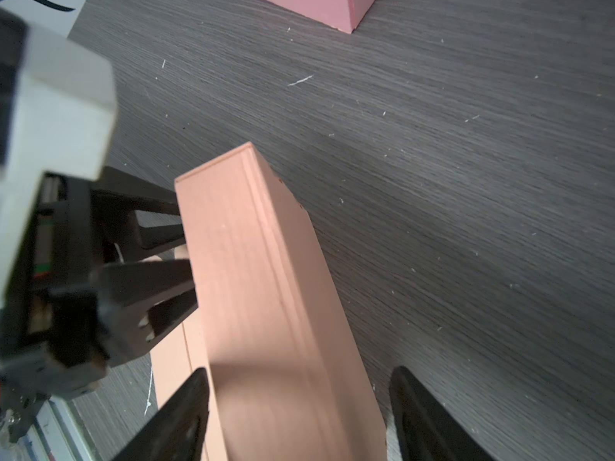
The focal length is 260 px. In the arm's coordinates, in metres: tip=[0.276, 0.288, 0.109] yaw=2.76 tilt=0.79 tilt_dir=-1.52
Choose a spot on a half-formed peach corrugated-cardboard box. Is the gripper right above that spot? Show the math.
Half-formed peach corrugated-cardboard box: at (268, 334)
Where the gripper would land: (298, 379)
Error right in the picture ≈ -0.008 m
Error up in the picture ≈ 0.015 m
Picture right, in the arm's axes = (cos(yaw), sin(yaw)) = (cos(2.76), sin(2.76)) = (-0.928, 0.372)
Picture up, in the arm's axes = (-sin(yaw), cos(yaw)) = (-0.372, -0.928)
Move = error right × picture right + error up × picture up = -0.008 × (-0.928, 0.372) + 0.015 × (-0.372, -0.928) = (0.002, -0.017) m
Goal = tip + move = (0.276, 0.288) + (0.002, -0.017) = (0.278, 0.271) m
Length of the move = √(0.002² + (-0.017)²) = 0.017 m
Lined up (within 0.02 m)? 0.017 < 0.02, so yes
